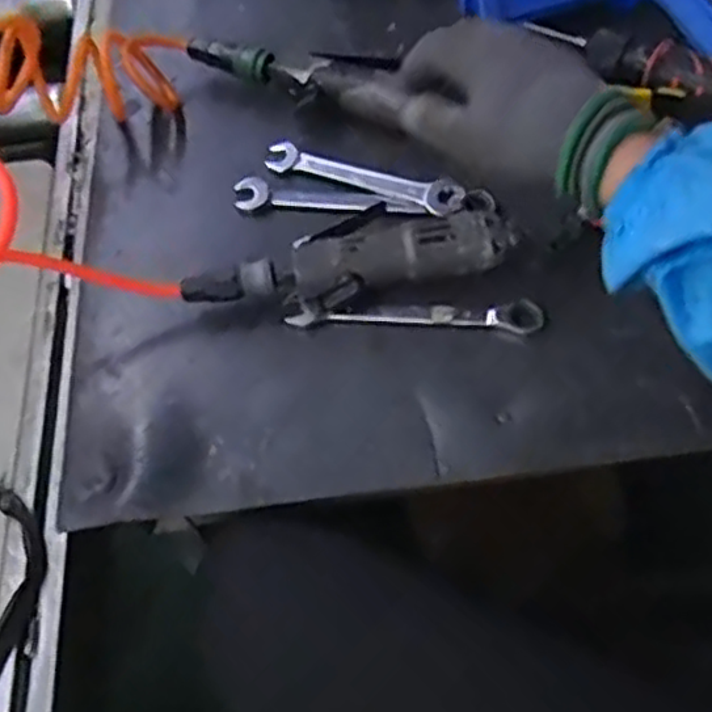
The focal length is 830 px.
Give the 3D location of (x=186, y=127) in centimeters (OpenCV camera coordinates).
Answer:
(-14.1, -19.0, 68.8)

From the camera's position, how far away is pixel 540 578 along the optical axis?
1085mm

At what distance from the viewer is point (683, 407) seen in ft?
1.65

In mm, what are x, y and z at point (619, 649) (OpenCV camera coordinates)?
(334, 373, 1054)

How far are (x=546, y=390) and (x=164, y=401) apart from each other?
0.25 meters

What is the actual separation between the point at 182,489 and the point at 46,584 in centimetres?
9.9

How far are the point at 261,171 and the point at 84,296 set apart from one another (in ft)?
0.54

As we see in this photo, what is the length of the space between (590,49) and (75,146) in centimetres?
43.0

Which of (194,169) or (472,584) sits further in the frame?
(472,584)

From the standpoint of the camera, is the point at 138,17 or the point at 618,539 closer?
the point at 138,17

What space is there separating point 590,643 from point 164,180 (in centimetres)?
80.1

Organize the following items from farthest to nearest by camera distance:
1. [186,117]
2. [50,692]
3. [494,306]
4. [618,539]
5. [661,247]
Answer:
[618,539] > [186,117] > [494,306] > [50,692] > [661,247]

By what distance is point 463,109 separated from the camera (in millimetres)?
442

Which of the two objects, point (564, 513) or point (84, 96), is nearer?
point (84, 96)

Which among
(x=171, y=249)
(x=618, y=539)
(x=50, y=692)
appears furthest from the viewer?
(x=618, y=539)

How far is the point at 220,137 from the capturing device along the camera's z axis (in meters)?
0.68

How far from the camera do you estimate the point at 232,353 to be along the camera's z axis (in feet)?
1.85

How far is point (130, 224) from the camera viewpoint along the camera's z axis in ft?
2.09

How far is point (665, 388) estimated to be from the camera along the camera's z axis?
0.51 m

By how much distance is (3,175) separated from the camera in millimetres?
448

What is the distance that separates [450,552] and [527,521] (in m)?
0.11

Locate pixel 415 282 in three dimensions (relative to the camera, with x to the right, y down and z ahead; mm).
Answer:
(40, -50, 565)

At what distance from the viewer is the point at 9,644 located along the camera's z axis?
494mm
